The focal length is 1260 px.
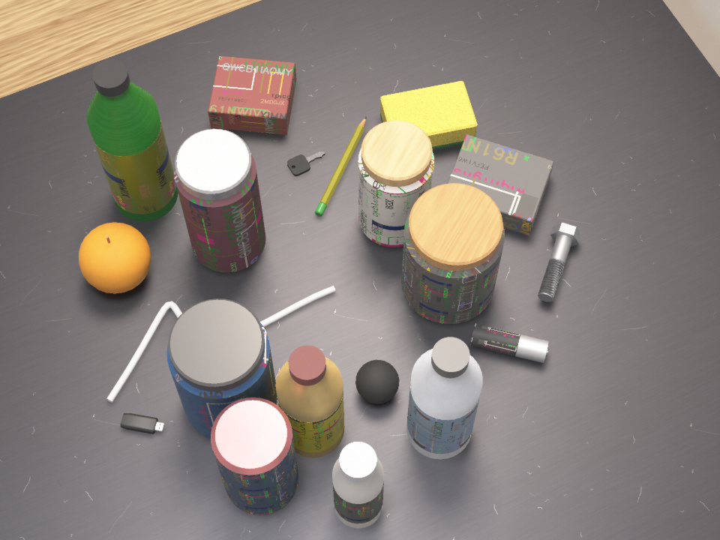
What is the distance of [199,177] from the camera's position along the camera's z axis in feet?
3.579

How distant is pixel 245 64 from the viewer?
1.295 m

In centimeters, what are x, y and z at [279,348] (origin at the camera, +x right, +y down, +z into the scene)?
(-7.6, 7.4, 118.3)

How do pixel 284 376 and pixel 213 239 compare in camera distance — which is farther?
pixel 213 239

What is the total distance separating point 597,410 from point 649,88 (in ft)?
1.206

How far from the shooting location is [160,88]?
1.317 m

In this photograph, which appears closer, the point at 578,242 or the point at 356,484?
the point at 356,484

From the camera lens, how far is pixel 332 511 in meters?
1.113

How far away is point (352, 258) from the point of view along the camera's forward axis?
122.7cm

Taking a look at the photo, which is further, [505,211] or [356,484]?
[505,211]

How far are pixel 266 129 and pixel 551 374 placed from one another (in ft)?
1.251

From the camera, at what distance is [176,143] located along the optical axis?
1287 millimetres

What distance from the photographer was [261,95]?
1.277 metres

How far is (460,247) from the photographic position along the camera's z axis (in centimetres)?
109.3

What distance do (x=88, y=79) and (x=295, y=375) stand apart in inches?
19.17

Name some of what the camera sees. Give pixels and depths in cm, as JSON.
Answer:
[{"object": "bottle", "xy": [312, 401], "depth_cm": 103.0}, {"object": "pencil", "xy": [340, 169], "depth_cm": 126.3}]

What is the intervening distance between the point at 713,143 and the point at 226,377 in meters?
0.578

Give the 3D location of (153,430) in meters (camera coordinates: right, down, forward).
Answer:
(-0.187, 0.145, 1.139)
